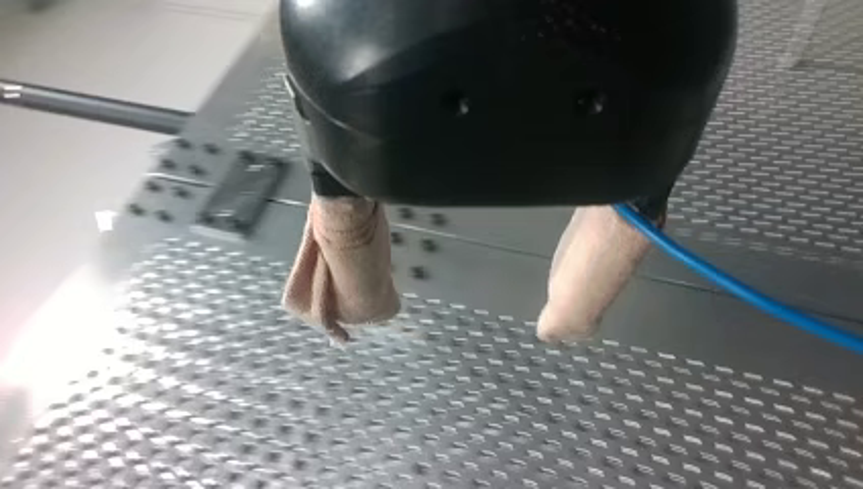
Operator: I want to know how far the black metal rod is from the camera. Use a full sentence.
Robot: The camera sees the black metal rod at a depth of 699 millimetres.
